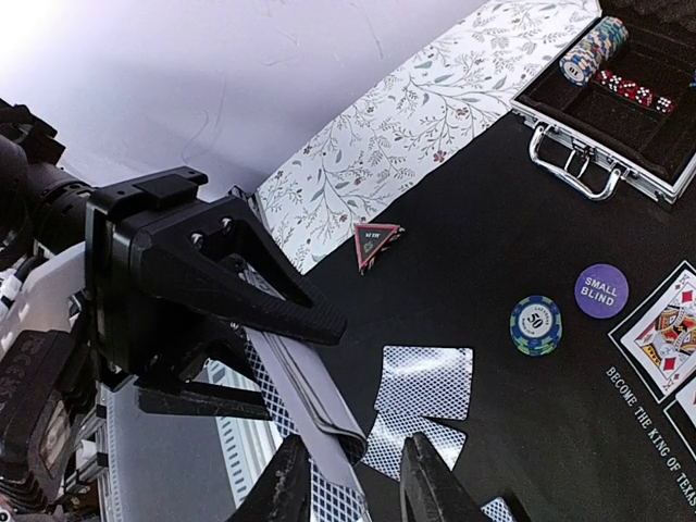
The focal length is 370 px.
lens-to-green-blue chip at [536, 324] distance (millimetres) = 250
sensor-to-spot at [78, 280] distance (millimetres) = 117
d(the spot at [54, 452], the purple small-blind disc at [601, 290]) (millimetres) = 343
range to the purple small-blind disc at [601, 290] (millimetres) = 251
the red triangle marker at [376, 241] camera depth (millimetres) = 404
the spot at [569, 383] camera distance (millimetres) = 240
depth gap the spot at [392, 455] vs the spot at [54, 452] (millimetres) = 216
